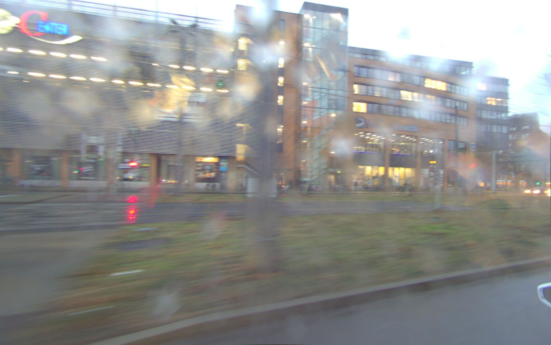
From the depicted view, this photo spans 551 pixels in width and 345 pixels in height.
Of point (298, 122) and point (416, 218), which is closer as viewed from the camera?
point (416, 218)

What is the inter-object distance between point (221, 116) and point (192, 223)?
34091 millimetres

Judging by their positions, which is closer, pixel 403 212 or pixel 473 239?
pixel 473 239

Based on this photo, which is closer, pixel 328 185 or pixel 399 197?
pixel 399 197

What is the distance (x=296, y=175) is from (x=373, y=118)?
1802 centimetres

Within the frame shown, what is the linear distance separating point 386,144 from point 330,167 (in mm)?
13879

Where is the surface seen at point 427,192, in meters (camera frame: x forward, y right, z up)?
(30.10, 15.94, -1.83)

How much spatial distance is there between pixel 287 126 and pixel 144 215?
133 ft

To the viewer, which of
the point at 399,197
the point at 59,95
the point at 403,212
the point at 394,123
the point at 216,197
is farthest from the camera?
the point at 394,123

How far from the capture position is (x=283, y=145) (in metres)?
48.7

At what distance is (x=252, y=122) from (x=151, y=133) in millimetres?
14016

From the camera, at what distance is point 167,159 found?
41.7 meters

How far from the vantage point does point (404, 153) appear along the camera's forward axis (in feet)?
91.1

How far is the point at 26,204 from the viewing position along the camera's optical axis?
42.2ft

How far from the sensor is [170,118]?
3905 cm

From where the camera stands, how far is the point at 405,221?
31.4 feet

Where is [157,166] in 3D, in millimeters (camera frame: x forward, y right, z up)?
(40698, -17361, 1152)

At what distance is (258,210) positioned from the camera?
13.7ft

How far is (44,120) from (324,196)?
37261 mm

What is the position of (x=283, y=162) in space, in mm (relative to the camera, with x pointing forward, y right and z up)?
(48640, 951, 2057)

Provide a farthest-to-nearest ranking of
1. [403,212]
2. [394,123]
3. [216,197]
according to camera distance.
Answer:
[394,123] > [216,197] > [403,212]

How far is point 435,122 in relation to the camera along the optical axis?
57.7 m

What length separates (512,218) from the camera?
10759mm
